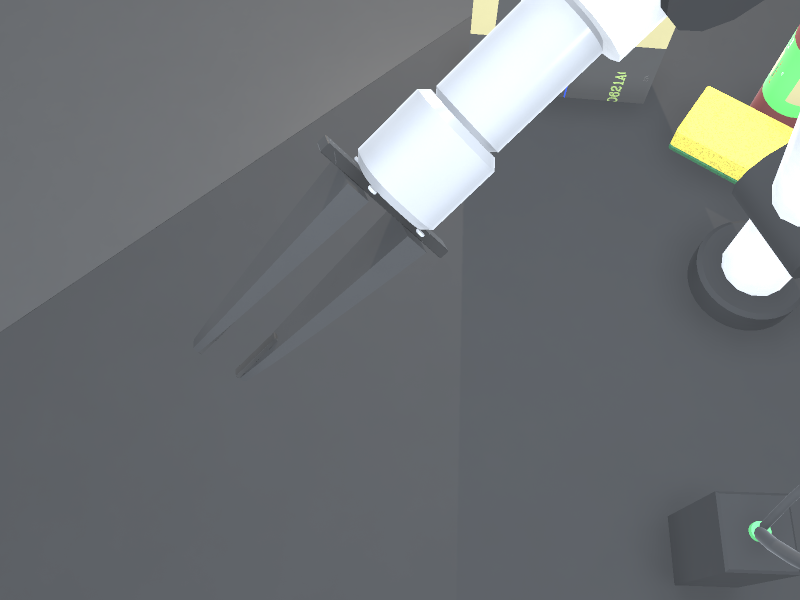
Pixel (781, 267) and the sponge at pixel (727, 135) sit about 18.8 centimetres from each other.
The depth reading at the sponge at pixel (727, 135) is 79.0 centimetres.
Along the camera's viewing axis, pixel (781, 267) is 66.2 centimetres out.
